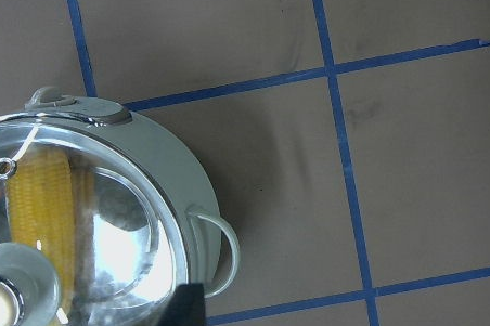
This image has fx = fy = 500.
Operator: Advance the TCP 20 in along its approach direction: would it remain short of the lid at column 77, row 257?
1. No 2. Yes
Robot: 1.
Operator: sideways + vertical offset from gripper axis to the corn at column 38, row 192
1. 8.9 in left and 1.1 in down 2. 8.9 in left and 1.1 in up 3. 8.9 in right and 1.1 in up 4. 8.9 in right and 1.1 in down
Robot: 1.
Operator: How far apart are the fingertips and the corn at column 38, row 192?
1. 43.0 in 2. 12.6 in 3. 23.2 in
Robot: 2.
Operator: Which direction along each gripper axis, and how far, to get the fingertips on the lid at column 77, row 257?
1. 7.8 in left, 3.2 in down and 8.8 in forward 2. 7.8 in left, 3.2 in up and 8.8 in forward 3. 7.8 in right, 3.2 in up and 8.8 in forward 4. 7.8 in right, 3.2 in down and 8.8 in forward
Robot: 1.
